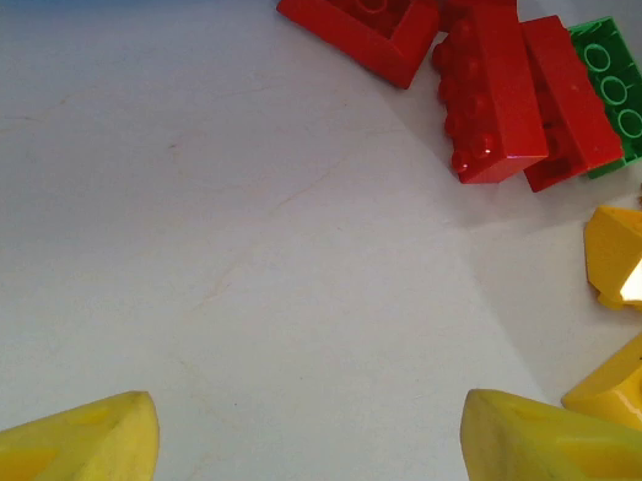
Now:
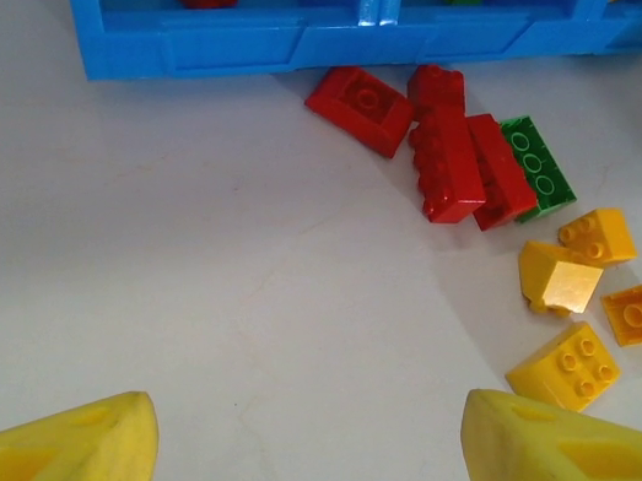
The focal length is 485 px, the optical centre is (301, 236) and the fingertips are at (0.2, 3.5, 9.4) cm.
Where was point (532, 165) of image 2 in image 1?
[613, 93]
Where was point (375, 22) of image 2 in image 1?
out of view
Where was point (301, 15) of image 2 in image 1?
out of view
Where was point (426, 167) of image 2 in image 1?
[457, 102]
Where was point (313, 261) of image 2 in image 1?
[292, 248]
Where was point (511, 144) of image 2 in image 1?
[584, 62]
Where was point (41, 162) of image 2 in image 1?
out of view
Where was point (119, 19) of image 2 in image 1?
out of view
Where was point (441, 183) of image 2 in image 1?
[481, 128]
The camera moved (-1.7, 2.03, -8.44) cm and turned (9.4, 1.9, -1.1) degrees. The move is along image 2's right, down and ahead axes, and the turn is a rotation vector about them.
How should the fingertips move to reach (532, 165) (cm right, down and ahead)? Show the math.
In image 1: (613, 93)
Lens distortion: small
Without the rotation = (613, 93) rotated by (-9.4, -1.9, 1.1) degrees = (583, 184)
Parallax in x = 583 - 532 = 51 px
Pixels from centre = 583 - 301 = 282 px
Depth = (focal length * move right - pixels from centre * move ahead) / parallax = (485 * (-1.7) - 282 * (-8.44)) / 51 = (-824.5 - (-2380.08)) / 51 = 1555.58 / 51 = 30.5 cm
Right of the camera = (x - centre x) * depth / focal length = (532 - 301) * 30.5 / 485 = 14.5 cm
Down from the camera = (y - centre y) * depth / focal length = (165 - 236) * 30.5 / 485 = -4.5 cm
Offset = (right, down, depth) - fingertips = (14.5, -4.5, 30.5) - (0.2, 3.5, 9.4) = (14.3, -8.0, 21.1) cm
Between the fingers? no
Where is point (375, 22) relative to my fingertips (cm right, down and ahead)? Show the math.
In image 1: out of view, so can't triangulate
Estimated depth ≈ 26.0 cm
Right of the camera = (x - centre x) * depth / focal length = (375 - 301) * 26.0 / 485 = 4.0 cm
Down from the camera = (y - centre y) * depth / focal length = (22 - 236) * 26.0 / 485 = -11.5 cm
Offset = (right, down, depth) - fingertips = (4.0, -11.5, 26.0) - (0.2, 3.5, 9.4) = (3.8, -15.0, 16.6) cm
Between the fingers? no
